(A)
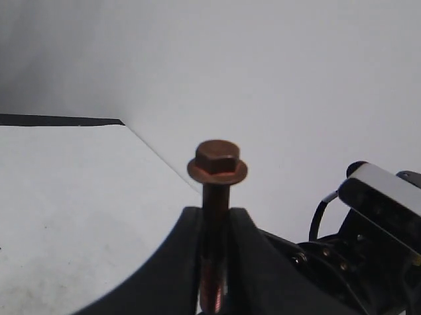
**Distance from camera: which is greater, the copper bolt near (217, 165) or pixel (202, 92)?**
pixel (202, 92)

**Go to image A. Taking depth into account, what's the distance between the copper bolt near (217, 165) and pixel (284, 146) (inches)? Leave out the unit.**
23.8

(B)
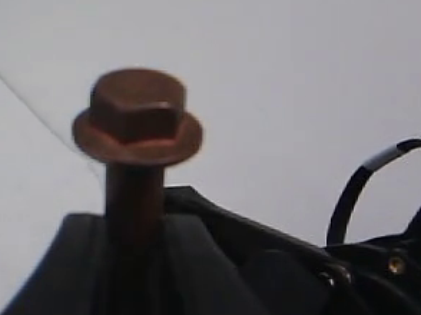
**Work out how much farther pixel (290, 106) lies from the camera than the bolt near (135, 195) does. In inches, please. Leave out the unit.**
23.3

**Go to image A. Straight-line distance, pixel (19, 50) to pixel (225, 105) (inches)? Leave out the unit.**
27.7

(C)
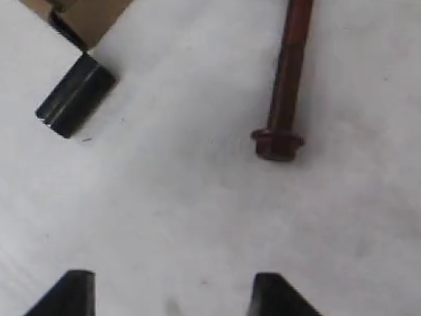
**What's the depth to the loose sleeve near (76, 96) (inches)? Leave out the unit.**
8.2

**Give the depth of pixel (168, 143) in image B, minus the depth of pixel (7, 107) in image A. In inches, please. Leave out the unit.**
-36.9

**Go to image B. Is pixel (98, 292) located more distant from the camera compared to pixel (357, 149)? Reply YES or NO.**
NO.

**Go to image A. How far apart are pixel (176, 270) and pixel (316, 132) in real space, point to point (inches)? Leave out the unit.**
24.6

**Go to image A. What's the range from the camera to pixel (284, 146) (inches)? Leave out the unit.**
27.2

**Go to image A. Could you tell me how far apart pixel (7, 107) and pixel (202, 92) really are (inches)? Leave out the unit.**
27.1

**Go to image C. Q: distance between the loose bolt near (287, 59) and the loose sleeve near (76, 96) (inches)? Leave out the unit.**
3.4

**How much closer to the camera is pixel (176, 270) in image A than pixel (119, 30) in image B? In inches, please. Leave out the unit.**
26.2

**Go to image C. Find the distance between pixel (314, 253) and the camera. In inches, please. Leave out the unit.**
8.1

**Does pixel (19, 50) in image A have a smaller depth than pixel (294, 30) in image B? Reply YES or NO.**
NO.

